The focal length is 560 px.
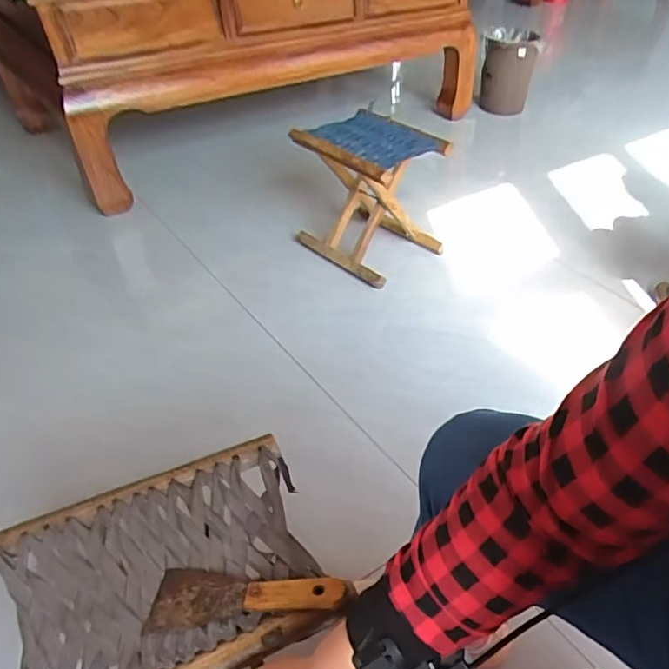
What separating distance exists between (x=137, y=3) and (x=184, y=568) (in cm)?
178.3

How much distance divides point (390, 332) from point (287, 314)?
249 mm

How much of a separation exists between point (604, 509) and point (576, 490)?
18 millimetres

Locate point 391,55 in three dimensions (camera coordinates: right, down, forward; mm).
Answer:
(209, -903, 2061)

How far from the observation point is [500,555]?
31.5 centimetres

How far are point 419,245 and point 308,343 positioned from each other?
50.6cm

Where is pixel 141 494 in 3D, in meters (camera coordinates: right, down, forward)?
(-0.205, 0.177, 0.607)

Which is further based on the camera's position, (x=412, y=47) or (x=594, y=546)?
(x=412, y=47)

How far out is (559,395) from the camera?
1.10 metres

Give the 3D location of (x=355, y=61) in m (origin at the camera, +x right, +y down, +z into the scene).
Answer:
(0.092, -0.892, 2.095)

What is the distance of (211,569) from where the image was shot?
1.800ft

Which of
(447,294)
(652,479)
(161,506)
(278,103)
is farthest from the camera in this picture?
(278,103)

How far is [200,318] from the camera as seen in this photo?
150.9 centimetres

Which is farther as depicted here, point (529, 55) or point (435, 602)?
point (529, 55)

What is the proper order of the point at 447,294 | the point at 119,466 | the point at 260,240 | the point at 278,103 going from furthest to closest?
the point at 278,103 → the point at 260,240 → the point at 447,294 → the point at 119,466

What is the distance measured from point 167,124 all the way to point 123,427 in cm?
115.9

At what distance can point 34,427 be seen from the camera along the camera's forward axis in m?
1.21

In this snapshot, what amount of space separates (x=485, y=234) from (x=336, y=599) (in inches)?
52.09

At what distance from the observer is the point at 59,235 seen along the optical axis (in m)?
2.02

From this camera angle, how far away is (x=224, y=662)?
45.3 centimetres

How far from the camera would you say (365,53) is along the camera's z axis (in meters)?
2.07

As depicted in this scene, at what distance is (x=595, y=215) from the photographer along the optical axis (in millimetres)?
1752
